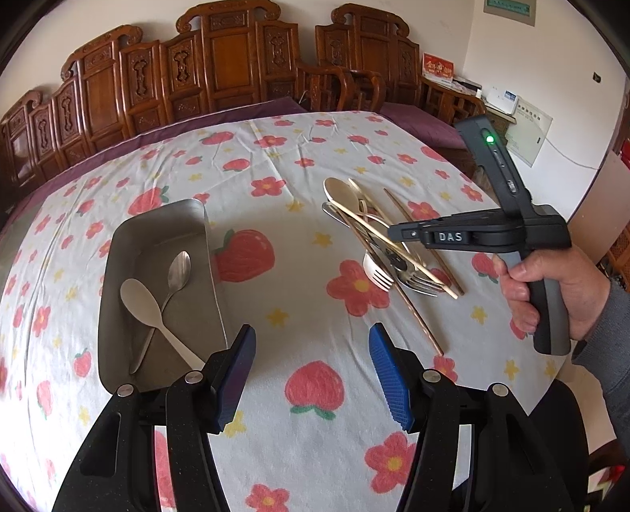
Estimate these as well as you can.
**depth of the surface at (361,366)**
~7.9 inches

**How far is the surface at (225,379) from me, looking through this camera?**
~3.0 inches

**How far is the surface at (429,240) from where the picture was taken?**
~6.9 inches

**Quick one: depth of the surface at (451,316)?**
~9.3 inches

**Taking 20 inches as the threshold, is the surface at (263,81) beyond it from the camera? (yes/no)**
yes

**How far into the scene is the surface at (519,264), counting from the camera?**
~5.9 inches

